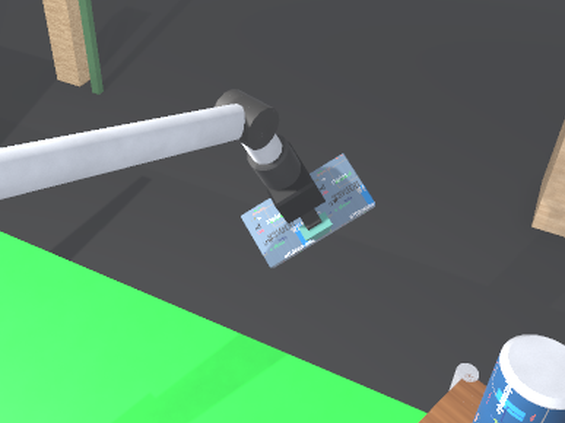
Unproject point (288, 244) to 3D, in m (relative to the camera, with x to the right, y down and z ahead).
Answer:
(0.008, 0.046, 0.940)

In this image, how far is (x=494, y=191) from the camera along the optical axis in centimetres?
246.0

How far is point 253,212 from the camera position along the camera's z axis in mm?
951

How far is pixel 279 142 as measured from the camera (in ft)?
2.646

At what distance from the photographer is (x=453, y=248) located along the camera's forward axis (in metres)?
2.223

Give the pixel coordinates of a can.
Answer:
[521, 420]

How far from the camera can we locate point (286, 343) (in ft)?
6.230

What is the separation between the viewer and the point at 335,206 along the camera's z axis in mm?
936

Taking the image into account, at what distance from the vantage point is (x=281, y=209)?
2.799 ft

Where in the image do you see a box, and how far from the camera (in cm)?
(337, 207), 93.5 cm

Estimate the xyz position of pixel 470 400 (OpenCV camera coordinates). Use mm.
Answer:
(152, 152, 550)

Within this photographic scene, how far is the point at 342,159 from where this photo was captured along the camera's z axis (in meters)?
0.941
